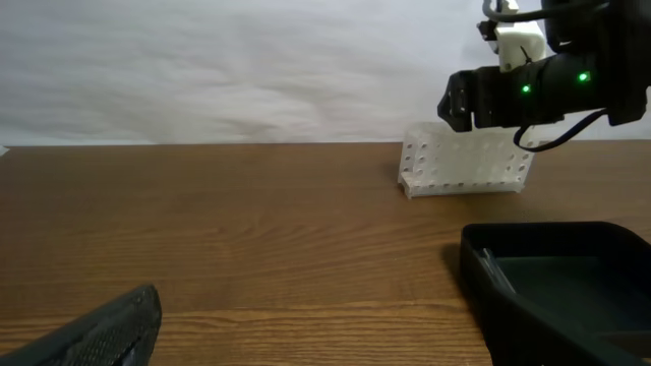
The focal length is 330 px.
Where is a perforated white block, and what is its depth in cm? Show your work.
Pixel: (463, 162)
Endpoints: (401, 160), (532, 160)
Size in pixels = 532 - 401 = 131 px
Physical size ≈ 18.1 cm
Distance = focal length × physical size / size in pixels = 330 × 18.1 / 131 = 45.6 cm
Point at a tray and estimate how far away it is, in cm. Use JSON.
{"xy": [559, 285], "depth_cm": 33.0}
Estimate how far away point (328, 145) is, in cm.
62.6
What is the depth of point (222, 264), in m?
0.350
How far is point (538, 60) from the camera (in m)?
0.328
